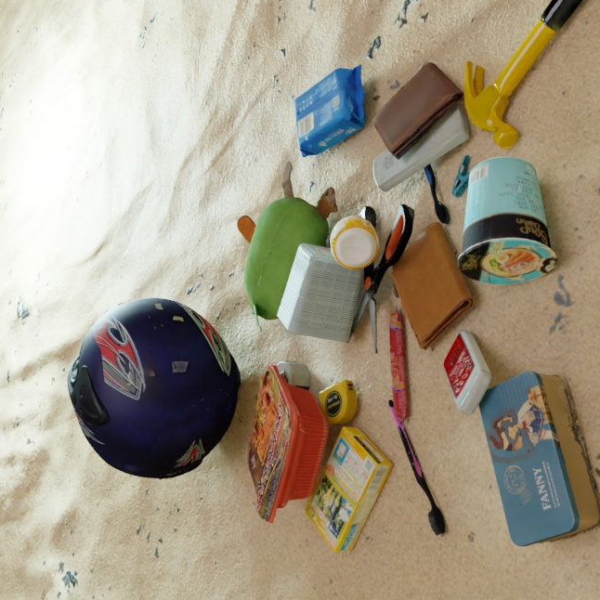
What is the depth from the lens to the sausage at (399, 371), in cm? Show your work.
Edges: (395, 307), (402, 420)
Real size across the view ≈ 14.7 cm
Size in the image = sqrt((402 - 395)^2 + (420 - 307)^2) = 113 px
Focal length ≈ 850 px
Distance = focal length * real size / size in the image = 850 * 14.7 / 113 = 110.6 cm
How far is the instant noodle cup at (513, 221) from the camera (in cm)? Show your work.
Edges: (507, 156), (507, 284)
Real size across the view ≈ 14.6 cm
Size in the image = 284 - 156 = 128 px
Distance = focal length * real size / size in the image = 850 * 14.6 / 128 = 97.0 cm
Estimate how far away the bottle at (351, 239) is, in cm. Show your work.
Edges: (354, 215), (354, 269)
Real size across the view ≈ 7.1 cm
Size in the image = 269 - 215 = 54 px
Distance = focal length * real size / size in the image = 850 * 7.1 / 54 = 111.8 cm
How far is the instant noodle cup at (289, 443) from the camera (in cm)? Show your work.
Edges: (297, 384), (270, 522)
Real size across the view ≈ 19.3 cm
Size in the image = sqrt((297 - 270)^2 + (522 - 384)^2) = 141 px
Distance = focal length * real size / size in the image = 850 * 19.3 / 141 = 116.3 cm
